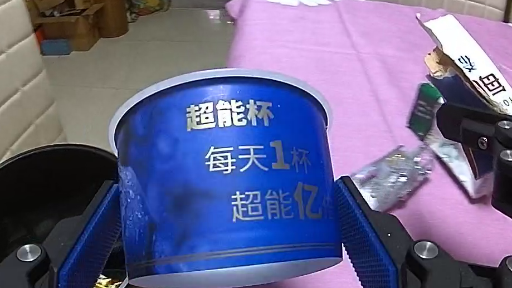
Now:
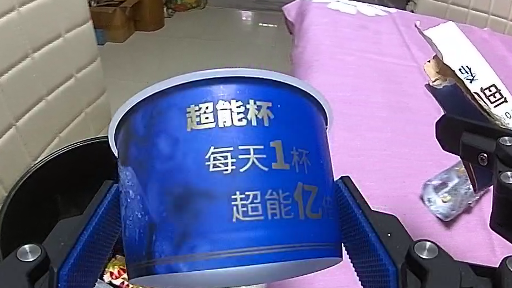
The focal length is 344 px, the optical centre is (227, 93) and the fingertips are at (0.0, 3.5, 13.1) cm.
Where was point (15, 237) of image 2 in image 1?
out of view
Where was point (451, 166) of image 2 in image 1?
[382, 156]
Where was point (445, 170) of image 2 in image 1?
[373, 162]
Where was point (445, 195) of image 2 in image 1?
[369, 190]
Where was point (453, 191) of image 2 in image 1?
[376, 186]
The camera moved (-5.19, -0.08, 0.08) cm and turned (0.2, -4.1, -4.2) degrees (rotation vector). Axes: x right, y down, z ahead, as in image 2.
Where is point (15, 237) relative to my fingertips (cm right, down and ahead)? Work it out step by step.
Same point in image 1: out of view, so can't triangulate
Estimated depth ≈ 26.6 cm
Right of the camera ≈ -20.7 cm
Down from the camera ≈ 14.0 cm
Offset = (right, down, depth) - fingertips = (-20.7, 14.0, 26.6) - (0.0, 3.5, 13.1) = (-20.7, 10.5, 13.5) cm
Is that point where the fingertips would close? no
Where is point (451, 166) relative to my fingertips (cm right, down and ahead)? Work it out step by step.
Same point in image 1: (382, 156)
Lens distortion: too large to triangulate
Estimated depth ≈ 23.6 cm
Right of the camera ≈ 18.5 cm
Down from the camera ≈ 6.0 cm
Offset = (right, down, depth) - fingertips = (18.5, 6.0, 23.6) - (0.0, 3.5, 13.1) = (18.5, 2.5, 10.5) cm
Is that point where the fingertips would close? no
